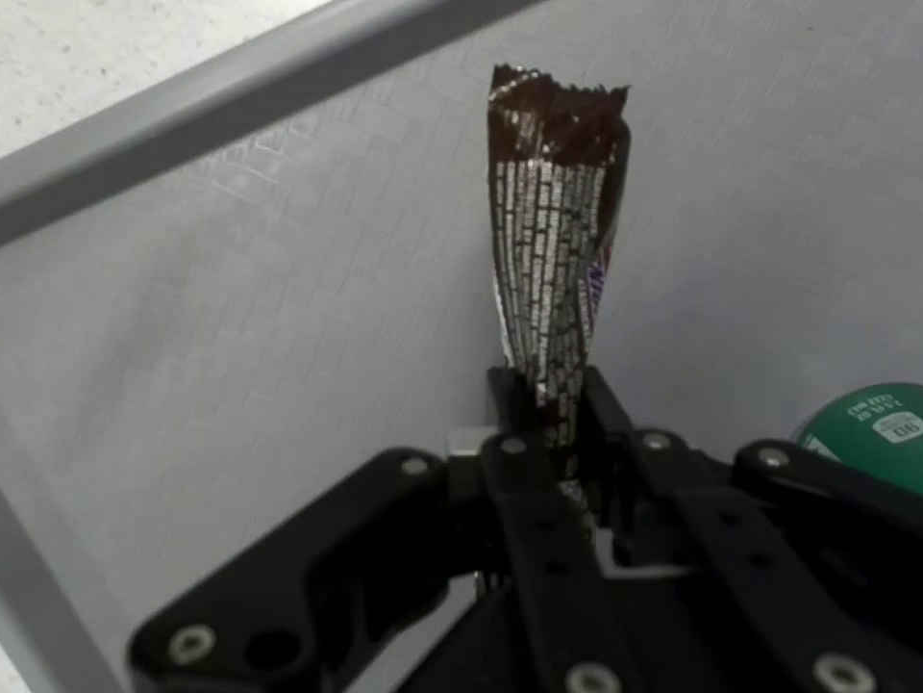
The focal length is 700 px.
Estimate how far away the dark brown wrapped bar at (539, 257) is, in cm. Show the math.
True span ≈ 2.3 cm
Opposite edges: (493, 257), (608, 257)
Apparent span = 608 - 493 = 115 px
Distance from the camera = focal length × true span / apparent span = 700 × 2.3 / 115 = 14.0 cm
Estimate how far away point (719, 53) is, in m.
0.196
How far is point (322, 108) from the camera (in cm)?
20.7
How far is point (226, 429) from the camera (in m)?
0.238
